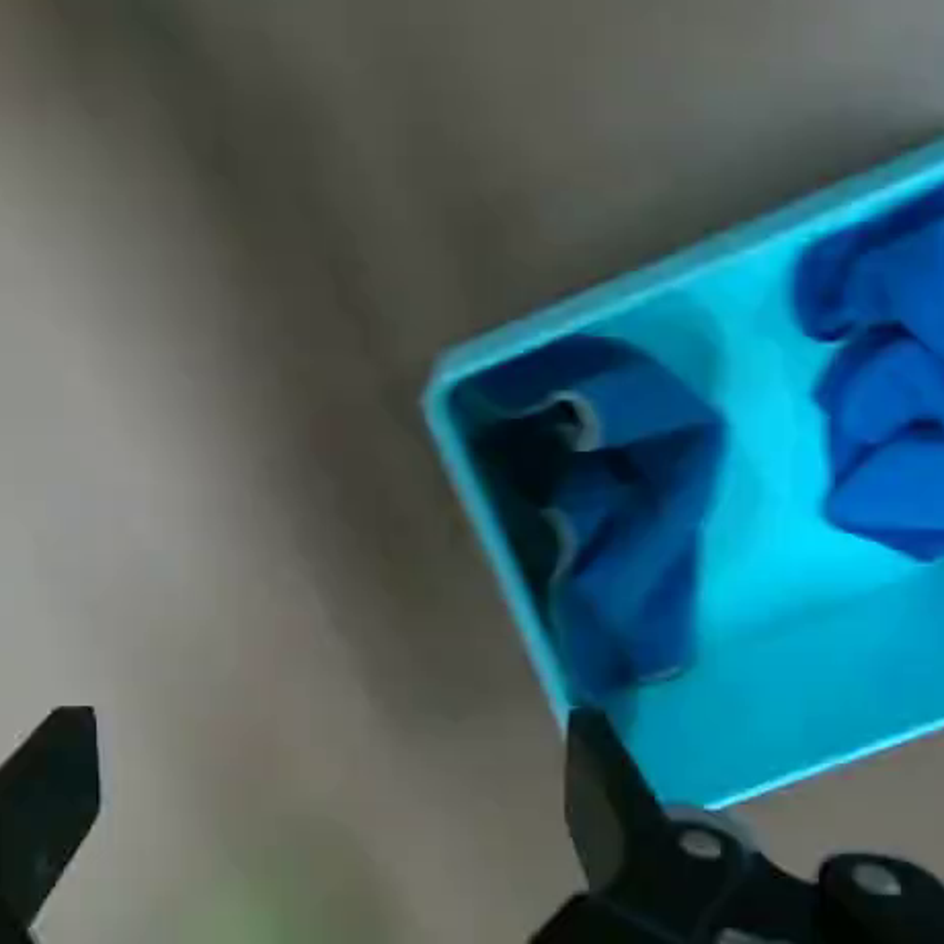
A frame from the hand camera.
Lining up with the blue rag near (x=924, y=390) — what's the left/right and up/down move for the gripper? Report lengths in centimeters. Format: JSON Use signs: + is right and up.
=> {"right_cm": 26.4, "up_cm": 5.6}
how far ahead along the gripper direction is the blue rag near (x=924, y=390)
Report lengths in centimeters. Format: JSON
=> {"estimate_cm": 23.3}
